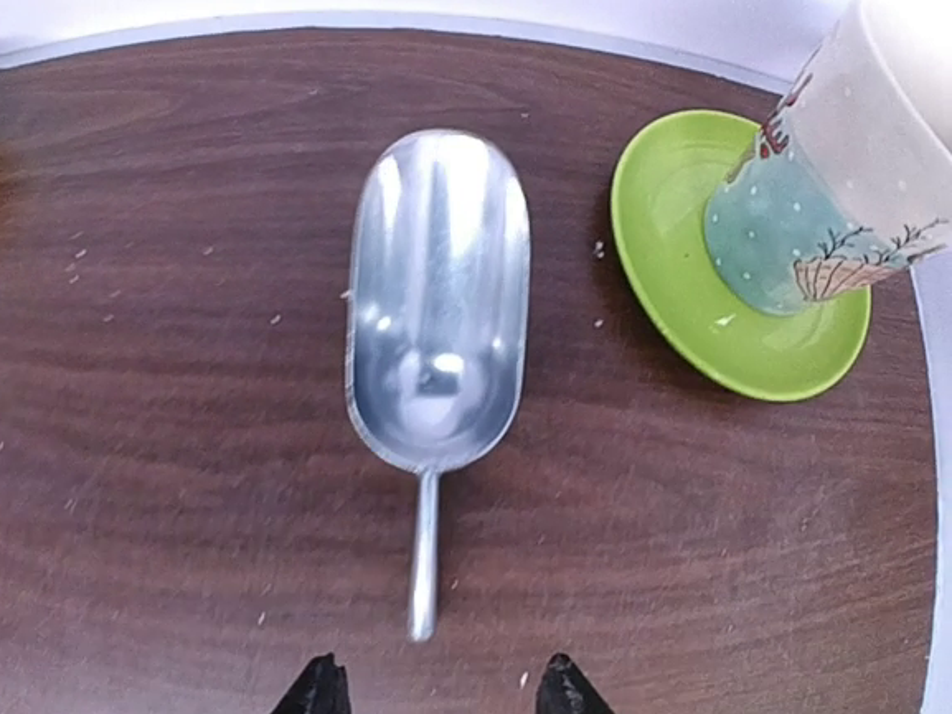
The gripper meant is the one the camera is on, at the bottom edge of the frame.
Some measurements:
Operator: Given the gripper's current pointing direction, how far ahead of the fingertips is the metal scoop at (x=439, y=305)? Give it in meters.
Robot: 0.117
Operator: Which way, up or down in its own camera frame, should the end effector shift to point directly at the metal scoop at (x=439, y=305)?
Robot: up
